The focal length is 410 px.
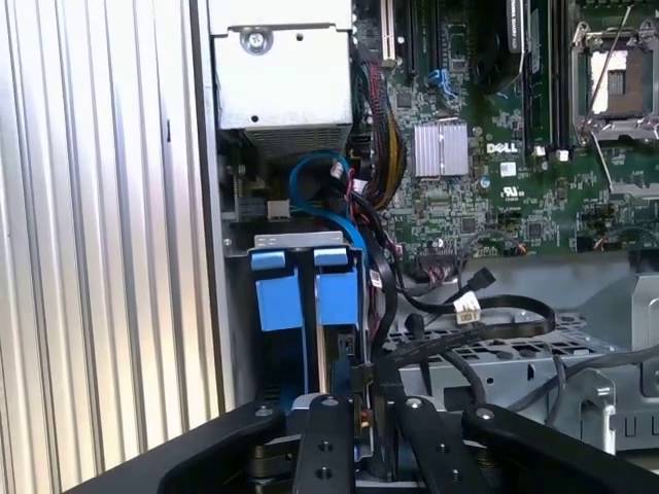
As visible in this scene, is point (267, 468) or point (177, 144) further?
point (177, 144)

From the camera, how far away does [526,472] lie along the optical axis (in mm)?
92

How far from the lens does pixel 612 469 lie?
81 mm

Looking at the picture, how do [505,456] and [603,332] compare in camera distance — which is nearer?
[505,456]

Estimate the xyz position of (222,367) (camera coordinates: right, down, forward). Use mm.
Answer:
(-52, 56, 195)

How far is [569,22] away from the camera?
33.0 cm

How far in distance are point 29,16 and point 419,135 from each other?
0.337 metres

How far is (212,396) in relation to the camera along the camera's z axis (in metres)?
0.365

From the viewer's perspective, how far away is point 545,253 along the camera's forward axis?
13.84 inches

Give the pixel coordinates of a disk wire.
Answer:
[526,329]

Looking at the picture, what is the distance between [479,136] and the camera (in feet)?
1.108

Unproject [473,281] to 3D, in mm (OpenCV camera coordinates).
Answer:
(113, 24, 322)

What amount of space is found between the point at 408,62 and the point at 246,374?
26.5 centimetres

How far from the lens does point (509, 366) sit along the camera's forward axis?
273 mm

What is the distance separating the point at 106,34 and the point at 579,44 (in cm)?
39.6

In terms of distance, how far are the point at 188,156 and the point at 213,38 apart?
0.180 m

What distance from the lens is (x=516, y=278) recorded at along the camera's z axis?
1.190 ft

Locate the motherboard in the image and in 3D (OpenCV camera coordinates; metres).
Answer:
[485,133], at (0.130, -0.099, 0.339)

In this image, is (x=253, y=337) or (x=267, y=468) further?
(x=253, y=337)
